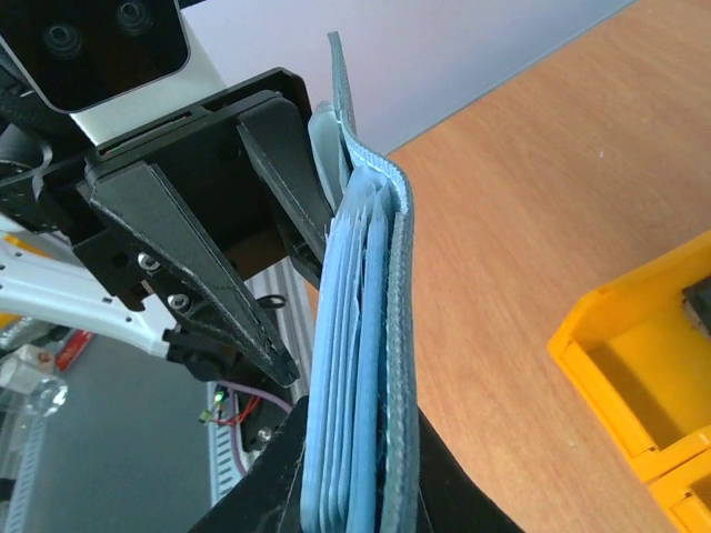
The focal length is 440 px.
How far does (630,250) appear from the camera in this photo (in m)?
0.417

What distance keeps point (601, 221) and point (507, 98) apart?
249mm

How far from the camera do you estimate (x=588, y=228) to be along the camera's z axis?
17.68 inches

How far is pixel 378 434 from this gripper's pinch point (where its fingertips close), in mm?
35

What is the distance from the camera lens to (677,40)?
0.520 meters

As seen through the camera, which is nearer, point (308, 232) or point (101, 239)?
point (308, 232)

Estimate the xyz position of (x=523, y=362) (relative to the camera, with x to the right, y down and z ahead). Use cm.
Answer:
(16.1, 9.3, 40.9)

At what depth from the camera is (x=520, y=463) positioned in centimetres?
36.7

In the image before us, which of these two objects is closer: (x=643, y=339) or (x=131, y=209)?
(x=131, y=209)

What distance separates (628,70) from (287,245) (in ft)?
1.832

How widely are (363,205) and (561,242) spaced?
1.402 feet

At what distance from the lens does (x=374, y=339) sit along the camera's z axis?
6.9 centimetres

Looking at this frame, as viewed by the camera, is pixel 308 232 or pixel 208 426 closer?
pixel 308 232

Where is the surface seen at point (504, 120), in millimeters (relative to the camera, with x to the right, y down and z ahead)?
(205, -192, 584)

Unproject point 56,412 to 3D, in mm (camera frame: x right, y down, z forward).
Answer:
(-490, 247, 715)

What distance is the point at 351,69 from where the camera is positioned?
2.047 ft

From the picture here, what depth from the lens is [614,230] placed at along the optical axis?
43.4 cm

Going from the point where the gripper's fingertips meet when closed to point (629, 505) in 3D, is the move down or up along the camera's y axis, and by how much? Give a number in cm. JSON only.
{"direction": "down", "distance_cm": 14.6}

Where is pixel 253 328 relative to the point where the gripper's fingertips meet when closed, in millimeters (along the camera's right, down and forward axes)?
(-26, -17, 16)

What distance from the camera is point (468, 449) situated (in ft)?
1.289

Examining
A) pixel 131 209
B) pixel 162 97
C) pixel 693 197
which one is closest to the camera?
pixel 131 209

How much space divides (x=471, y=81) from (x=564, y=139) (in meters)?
0.222

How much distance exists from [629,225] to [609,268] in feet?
0.169

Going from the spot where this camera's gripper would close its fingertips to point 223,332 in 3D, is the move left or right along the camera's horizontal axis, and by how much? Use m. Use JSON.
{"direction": "left", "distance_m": 0.042}

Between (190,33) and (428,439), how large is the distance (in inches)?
5.41

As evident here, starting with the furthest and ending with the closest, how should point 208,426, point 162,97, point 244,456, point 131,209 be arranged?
1. point 208,426
2. point 244,456
3. point 162,97
4. point 131,209

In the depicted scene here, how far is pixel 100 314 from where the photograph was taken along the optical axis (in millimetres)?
409
